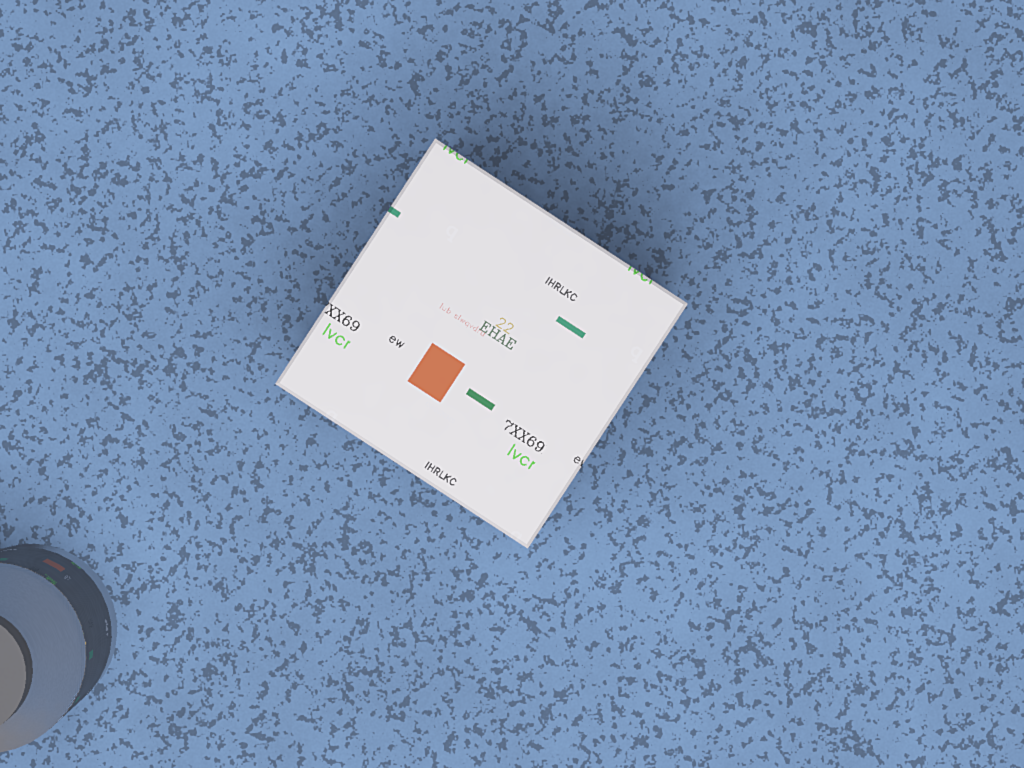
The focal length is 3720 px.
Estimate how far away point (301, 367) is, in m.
0.90
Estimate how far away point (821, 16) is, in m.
1.02
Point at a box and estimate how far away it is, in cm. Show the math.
Pixel: (481, 343)
Opposite edges: (355, 261), (607, 425)
Span in the image = √((607 − 355)² + (425 − 261)²) = 301 px
Physical span ≈ 7.3 cm
Distance from the camera = focal length × physical span ÷ span in the image = 3720 × 7.3 ÷ 301 = 90.2 cm
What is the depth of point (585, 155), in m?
1.02
